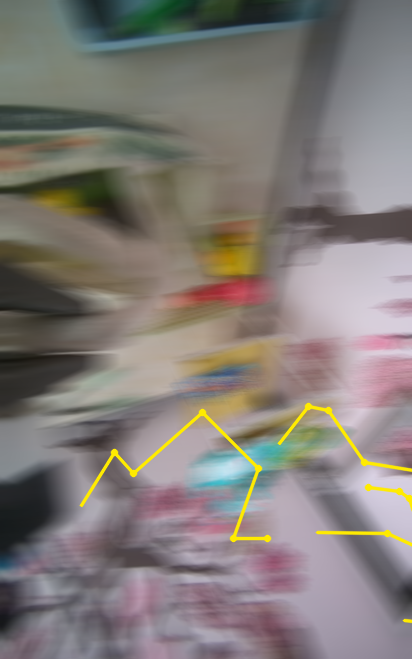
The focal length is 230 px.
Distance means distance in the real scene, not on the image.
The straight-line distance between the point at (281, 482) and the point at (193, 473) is 0.234 meters.
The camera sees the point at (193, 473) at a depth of 0.663 meters.
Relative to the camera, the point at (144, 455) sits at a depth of 0.693 meters.
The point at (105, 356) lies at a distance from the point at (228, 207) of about 0.445 meters.
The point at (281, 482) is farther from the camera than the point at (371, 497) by 0.111 meters.
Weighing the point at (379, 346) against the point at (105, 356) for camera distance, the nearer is the point at (379, 346).
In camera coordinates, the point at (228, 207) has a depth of 0.479 meters.
